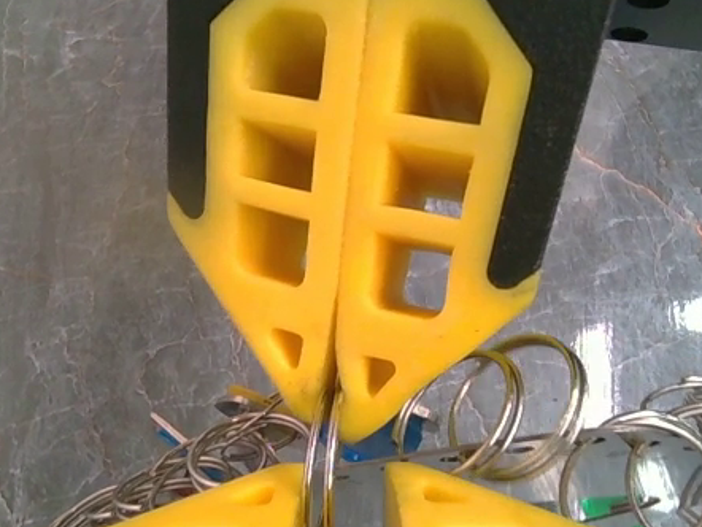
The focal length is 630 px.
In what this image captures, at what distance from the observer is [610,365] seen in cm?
25.0

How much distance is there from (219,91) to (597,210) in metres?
0.242

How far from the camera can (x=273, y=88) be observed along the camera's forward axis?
0.287 ft

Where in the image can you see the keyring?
[323, 469]

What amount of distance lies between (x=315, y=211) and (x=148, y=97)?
255 mm

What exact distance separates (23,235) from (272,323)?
0.222 meters

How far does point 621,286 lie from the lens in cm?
26.7

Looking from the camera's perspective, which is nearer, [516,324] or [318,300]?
[318,300]

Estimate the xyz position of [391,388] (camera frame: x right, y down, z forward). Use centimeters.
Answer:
(0.6, 1.7, 8.6)

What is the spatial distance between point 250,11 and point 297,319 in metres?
0.040

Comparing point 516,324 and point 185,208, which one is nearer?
point 185,208

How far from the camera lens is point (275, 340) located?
89 millimetres

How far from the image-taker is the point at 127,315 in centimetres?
25.2

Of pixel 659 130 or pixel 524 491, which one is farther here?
pixel 659 130

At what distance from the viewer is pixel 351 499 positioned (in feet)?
0.729

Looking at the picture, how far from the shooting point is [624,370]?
250mm

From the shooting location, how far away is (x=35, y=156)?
0.939 ft

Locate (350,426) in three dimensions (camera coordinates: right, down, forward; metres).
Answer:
(0.000, 0.023, 0.090)
